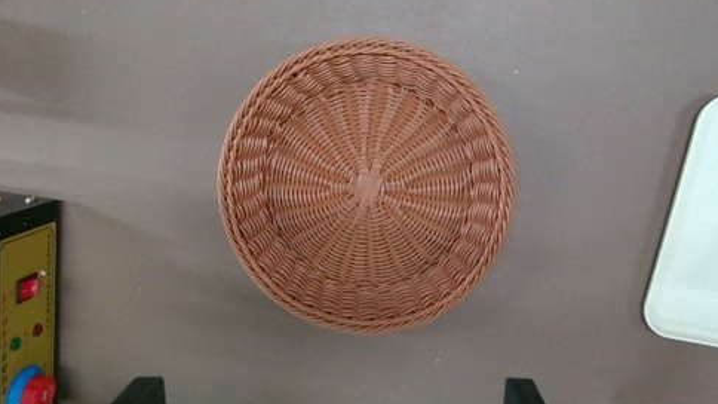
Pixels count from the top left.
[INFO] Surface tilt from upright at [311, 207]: 86°
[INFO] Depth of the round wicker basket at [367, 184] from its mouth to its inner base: 1.8 inches
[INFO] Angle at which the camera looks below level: 78°
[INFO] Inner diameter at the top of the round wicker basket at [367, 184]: 10.8 inches
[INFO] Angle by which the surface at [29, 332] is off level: 88°
